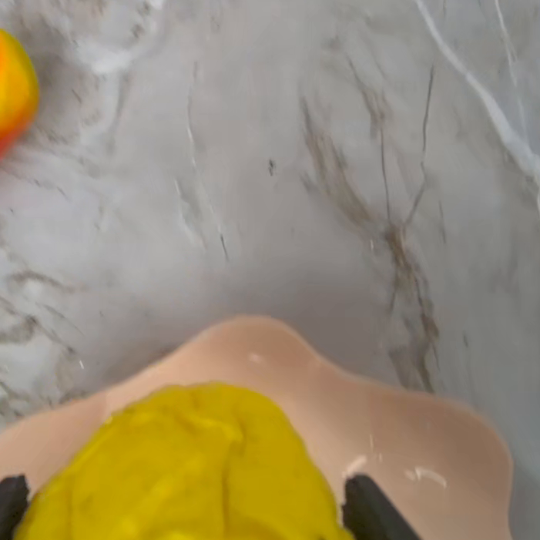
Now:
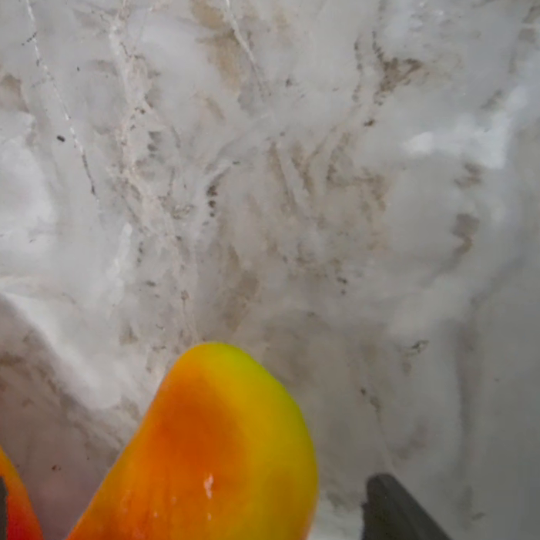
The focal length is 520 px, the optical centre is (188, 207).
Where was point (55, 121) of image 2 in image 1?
out of view
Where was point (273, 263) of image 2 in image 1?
[41, 26]
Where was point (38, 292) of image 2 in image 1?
out of view
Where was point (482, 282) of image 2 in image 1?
[139, 54]
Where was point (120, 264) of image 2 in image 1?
out of view
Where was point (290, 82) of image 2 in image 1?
out of view
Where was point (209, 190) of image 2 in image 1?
out of view
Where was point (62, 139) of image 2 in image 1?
out of view
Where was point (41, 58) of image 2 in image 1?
out of view
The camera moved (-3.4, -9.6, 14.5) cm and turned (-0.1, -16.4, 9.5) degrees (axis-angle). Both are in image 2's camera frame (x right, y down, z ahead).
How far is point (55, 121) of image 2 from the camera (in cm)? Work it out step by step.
Same point in image 1: out of view, so can't triangulate
Depth by eye ≈ 16.5 cm
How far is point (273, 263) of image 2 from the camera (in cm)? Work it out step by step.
Same point in image 1: (41, 26)
Lens distortion: small, but non-square pixels can throw off triangulation
Depth by eye ≈ 14.3 cm
